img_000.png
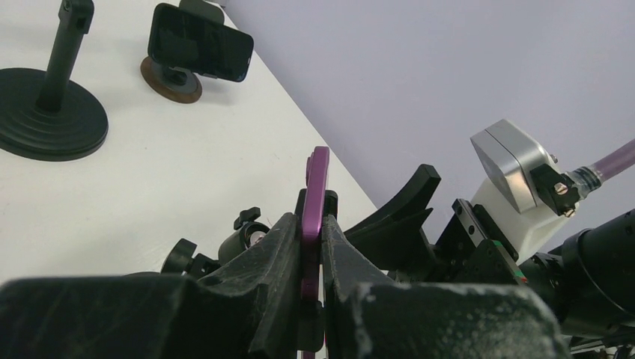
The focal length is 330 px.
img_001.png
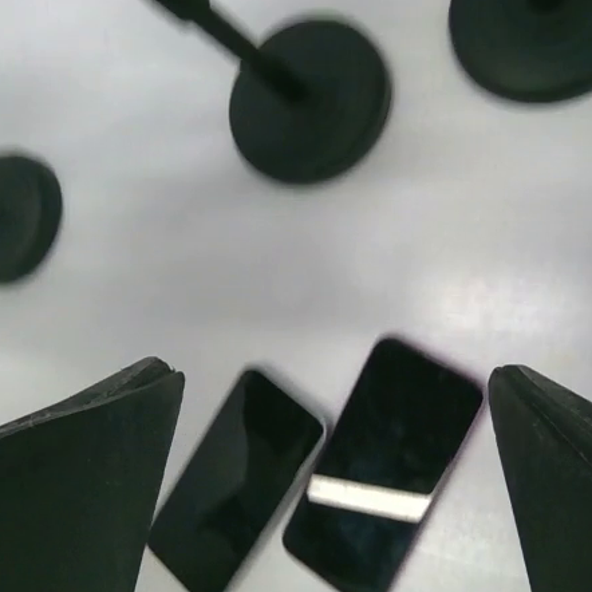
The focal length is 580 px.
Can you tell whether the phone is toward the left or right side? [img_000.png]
left
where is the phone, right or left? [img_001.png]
right
